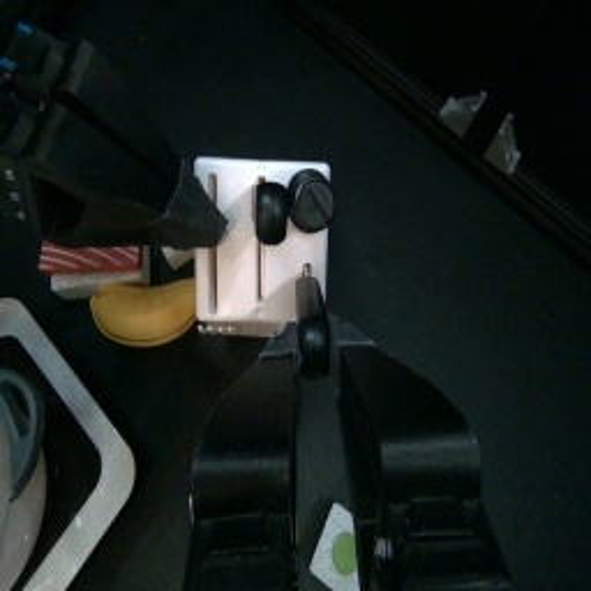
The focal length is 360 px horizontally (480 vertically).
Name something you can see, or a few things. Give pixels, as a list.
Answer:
- handles (292, 206)

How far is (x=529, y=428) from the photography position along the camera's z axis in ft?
0.904

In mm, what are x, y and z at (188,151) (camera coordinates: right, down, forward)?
(-104, -106, 351)

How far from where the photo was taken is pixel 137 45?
1.285 ft

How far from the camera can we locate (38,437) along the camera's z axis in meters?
0.198

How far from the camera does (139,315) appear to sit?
0.268 meters

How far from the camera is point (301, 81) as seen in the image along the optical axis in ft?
1.228

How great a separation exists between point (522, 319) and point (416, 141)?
15.5 centimetres

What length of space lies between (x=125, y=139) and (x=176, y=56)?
294 mm

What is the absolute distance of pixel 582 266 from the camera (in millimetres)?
312

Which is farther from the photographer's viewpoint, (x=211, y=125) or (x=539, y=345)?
(x=211, y=125)

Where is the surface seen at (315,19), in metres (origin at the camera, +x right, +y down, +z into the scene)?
(0.021, -0.219, 0.380)

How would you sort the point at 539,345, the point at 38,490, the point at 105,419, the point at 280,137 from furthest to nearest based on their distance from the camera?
1. the point at 280,137
2. the point at 539,345
3. the point at 105,419
4. the point at 38,490

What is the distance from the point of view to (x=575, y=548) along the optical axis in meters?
0.253

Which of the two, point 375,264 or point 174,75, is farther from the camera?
point 174,75

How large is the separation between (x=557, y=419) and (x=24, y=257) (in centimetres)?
45.6

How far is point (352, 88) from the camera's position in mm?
371

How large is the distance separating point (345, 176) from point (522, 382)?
0.652ft
